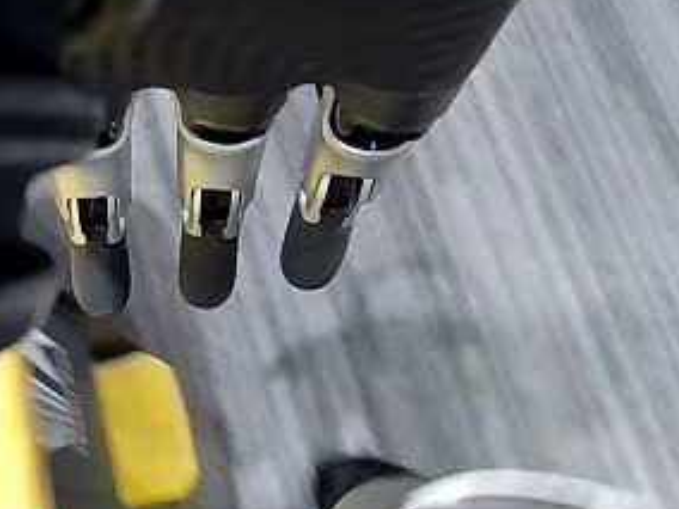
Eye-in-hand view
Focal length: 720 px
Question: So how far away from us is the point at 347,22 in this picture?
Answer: 7.6 cm

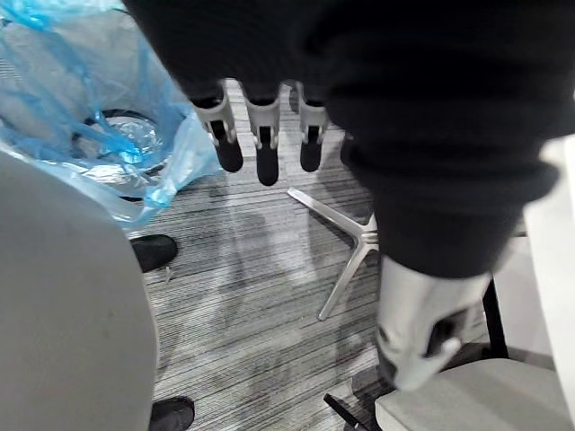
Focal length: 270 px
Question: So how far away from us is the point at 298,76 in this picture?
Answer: 6.0 cm

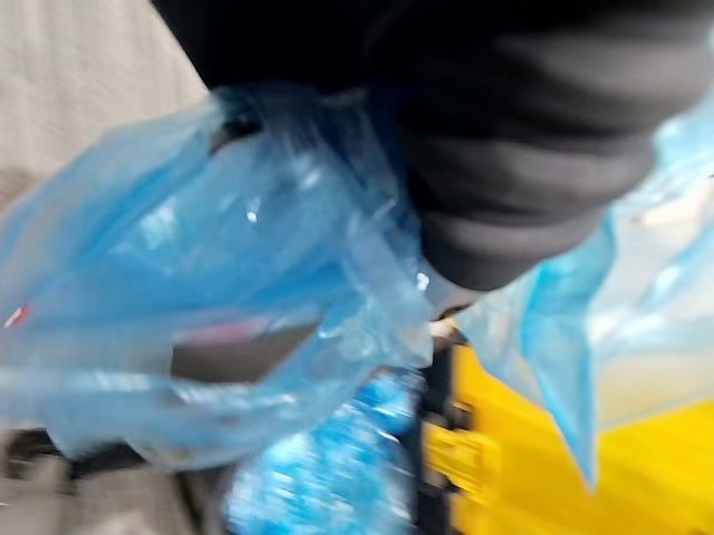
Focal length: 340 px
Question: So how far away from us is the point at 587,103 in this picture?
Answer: 4.2 cm

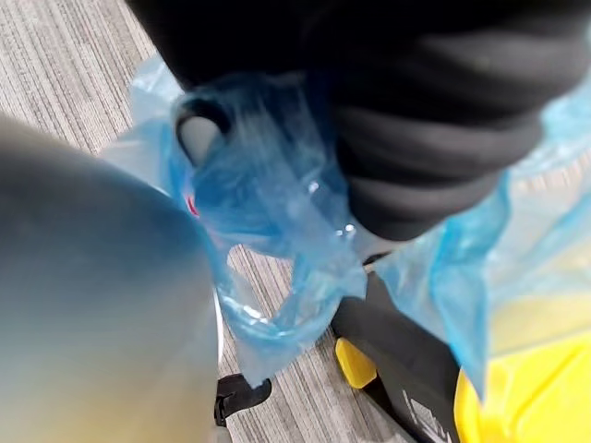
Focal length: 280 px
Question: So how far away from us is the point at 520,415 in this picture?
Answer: 23.9 cm

